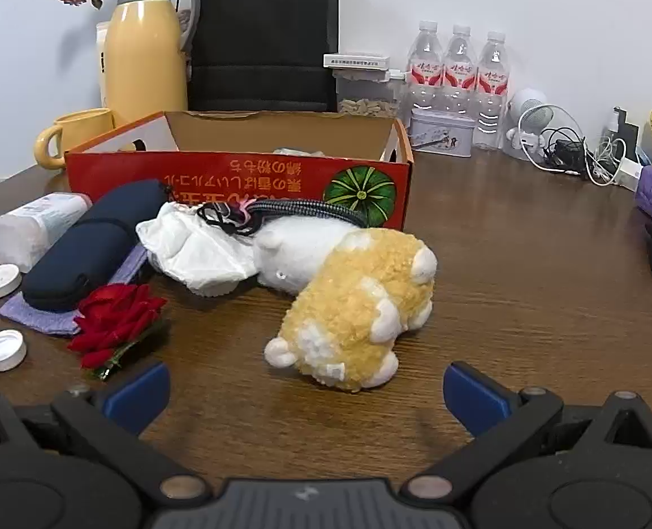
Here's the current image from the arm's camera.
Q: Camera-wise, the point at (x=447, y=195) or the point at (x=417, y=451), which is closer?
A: the point at (x=417, y=451)
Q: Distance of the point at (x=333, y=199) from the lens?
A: about 34.3 cm
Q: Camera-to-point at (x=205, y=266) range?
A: about 24.8 cm
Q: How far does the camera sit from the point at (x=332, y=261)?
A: about 22.5 cm
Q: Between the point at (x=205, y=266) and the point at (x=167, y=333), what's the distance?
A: about 4.7 cm
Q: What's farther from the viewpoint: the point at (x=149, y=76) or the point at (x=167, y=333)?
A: the point at (x=149, y=76)
